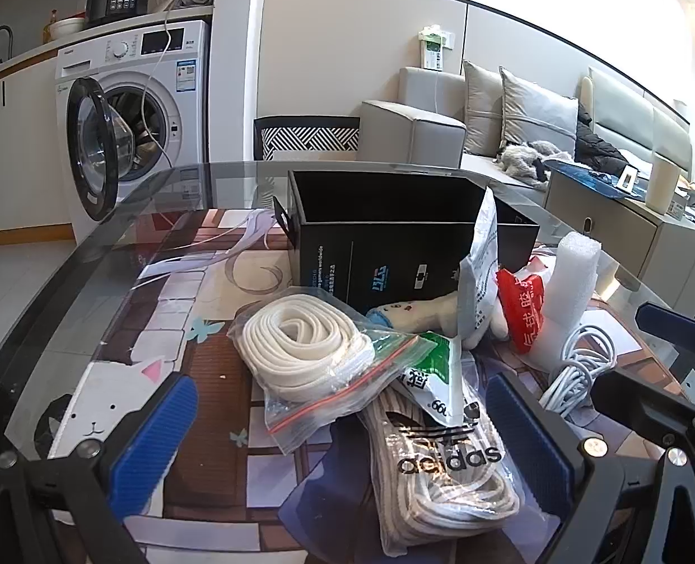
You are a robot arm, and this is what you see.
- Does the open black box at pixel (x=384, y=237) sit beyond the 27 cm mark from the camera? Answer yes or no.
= No
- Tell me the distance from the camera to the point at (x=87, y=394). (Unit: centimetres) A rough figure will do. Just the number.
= 15
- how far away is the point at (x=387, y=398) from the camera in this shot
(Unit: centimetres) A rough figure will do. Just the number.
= 15
